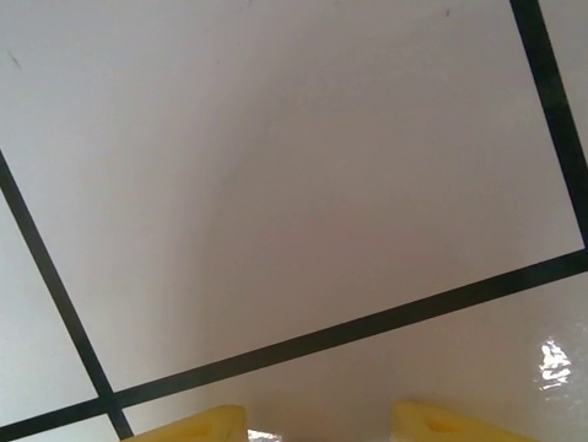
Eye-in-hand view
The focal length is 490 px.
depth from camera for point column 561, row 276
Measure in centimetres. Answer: 8.0
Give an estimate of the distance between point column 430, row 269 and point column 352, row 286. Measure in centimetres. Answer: 1.4
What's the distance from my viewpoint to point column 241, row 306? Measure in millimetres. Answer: 93
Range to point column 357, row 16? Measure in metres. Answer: 0.081
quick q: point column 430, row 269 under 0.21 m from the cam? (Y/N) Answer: Y
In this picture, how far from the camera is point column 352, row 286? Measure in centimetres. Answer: 8.8
